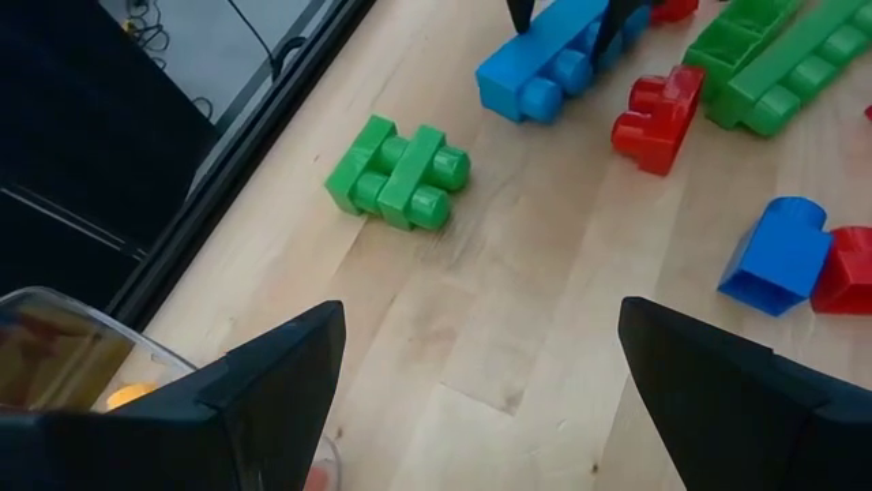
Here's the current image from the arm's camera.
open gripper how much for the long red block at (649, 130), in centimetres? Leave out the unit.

4.1

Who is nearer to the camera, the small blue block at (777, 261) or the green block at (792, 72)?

small blue block

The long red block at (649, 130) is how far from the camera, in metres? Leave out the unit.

0.267

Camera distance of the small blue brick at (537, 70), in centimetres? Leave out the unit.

29.0

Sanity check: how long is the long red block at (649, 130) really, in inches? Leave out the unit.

2.5

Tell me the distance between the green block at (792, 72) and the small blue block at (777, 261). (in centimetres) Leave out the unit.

13.3

